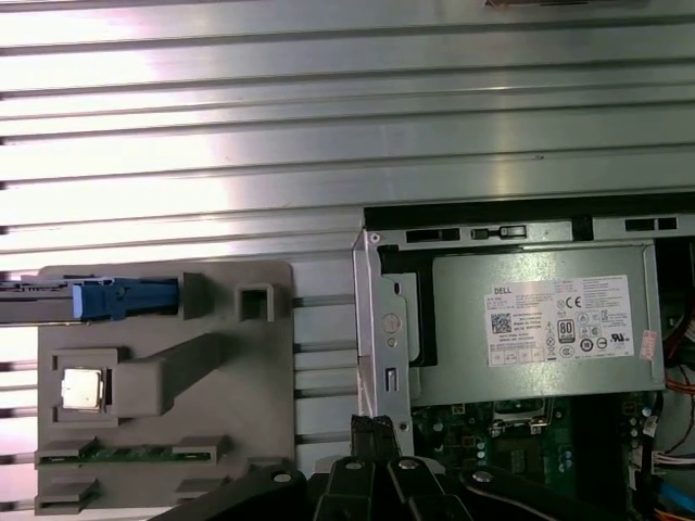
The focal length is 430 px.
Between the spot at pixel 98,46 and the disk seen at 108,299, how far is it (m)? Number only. 0.279
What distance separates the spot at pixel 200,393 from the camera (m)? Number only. 0.365
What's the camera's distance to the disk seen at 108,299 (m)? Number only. 0.228
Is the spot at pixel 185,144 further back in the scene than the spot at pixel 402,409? Yes.
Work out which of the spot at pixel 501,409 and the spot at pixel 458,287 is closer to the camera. spot at pixel 458,287
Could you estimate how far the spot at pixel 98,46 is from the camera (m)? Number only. 0.380
